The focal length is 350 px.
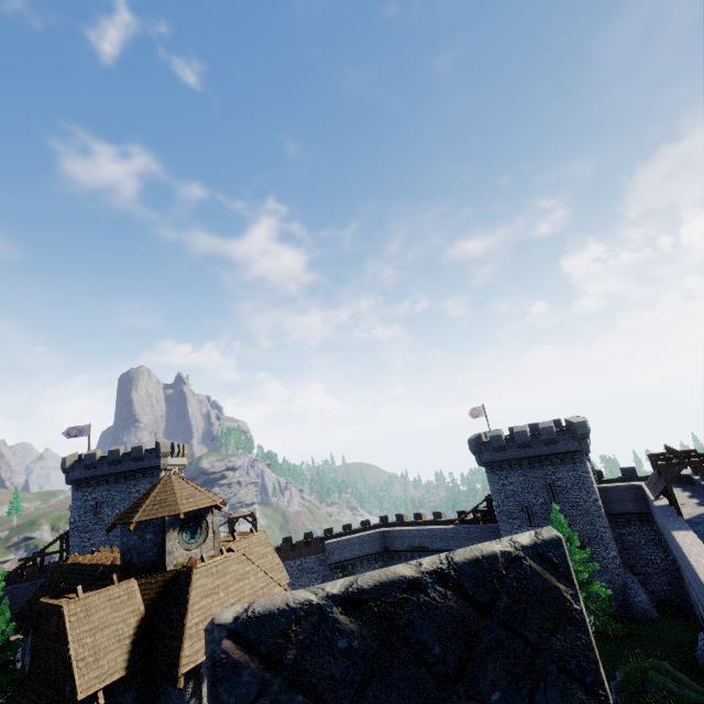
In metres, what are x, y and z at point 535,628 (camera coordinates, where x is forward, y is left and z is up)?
(1.27, -0.66, -1.00)

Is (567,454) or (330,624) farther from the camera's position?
(567,454)

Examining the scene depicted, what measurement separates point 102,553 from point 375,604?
36842mm

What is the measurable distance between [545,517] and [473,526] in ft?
30.6

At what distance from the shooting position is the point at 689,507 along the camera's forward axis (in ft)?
90.2

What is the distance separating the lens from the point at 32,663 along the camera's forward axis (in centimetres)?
1717

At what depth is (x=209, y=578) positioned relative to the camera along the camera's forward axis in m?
18.4

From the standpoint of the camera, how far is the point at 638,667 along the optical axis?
71.3 ft

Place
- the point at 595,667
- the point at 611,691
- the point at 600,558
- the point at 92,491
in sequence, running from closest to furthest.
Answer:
the point at 595,667 < the point at 611,691 < the point at 600,558 < the point at 92,491

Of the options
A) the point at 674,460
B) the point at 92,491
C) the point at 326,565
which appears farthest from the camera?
the point at 326,565

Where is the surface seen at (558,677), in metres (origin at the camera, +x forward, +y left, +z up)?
(1.24, -0.72, -1.14)

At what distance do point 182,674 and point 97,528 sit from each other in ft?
115

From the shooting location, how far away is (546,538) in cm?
139

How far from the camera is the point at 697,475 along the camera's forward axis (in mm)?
32750

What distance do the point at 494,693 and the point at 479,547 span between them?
17.1 inches

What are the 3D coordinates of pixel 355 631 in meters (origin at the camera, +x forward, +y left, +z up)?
(1.17, -0.01, -0.93)

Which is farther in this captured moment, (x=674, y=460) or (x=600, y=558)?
(x=600, y=558)

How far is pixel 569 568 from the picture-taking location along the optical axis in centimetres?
135

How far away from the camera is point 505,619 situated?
1.26m

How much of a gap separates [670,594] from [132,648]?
43.2 m

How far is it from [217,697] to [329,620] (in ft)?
1.25

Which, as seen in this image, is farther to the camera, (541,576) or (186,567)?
(186,567)

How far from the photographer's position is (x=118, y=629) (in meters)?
16.5
